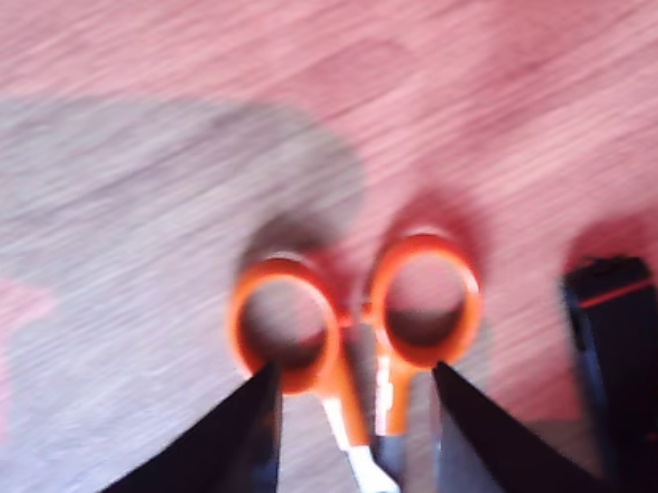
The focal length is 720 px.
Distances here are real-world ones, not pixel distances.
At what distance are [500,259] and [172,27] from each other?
0.279ft

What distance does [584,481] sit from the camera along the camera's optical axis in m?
0.09

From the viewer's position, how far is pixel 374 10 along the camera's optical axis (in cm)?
13.7

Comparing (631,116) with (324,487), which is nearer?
(631,116)

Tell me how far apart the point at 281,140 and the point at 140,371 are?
62 mm

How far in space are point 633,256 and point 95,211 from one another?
0.390 ft

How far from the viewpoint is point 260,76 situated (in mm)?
140

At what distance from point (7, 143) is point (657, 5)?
0.13 m

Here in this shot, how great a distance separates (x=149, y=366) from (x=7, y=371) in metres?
0.03

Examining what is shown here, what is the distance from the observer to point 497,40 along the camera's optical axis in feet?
0.47

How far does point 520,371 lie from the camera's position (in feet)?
0.57

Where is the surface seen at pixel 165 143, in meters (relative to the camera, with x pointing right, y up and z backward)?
(-0.032, 0.021, -0.143)

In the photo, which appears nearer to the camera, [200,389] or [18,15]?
[18,15]

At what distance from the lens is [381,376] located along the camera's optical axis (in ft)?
0.56

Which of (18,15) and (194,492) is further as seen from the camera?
(18,15)

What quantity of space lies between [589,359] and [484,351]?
23 millimetres

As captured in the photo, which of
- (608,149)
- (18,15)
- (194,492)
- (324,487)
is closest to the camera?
(194,492)

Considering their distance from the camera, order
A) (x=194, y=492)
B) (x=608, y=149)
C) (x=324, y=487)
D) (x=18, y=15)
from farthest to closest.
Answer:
(x=324, y=487) → (x=608, y=149) → (x=18, y=15) → (x=194, y=492)

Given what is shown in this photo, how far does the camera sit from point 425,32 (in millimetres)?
140

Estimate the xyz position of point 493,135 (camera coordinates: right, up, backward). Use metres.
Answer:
(0.035, 0.023, -0.150)

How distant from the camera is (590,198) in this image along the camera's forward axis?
15.8cm

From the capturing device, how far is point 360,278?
0.524 ft

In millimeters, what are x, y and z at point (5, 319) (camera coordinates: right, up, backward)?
(-68, -15, -155)
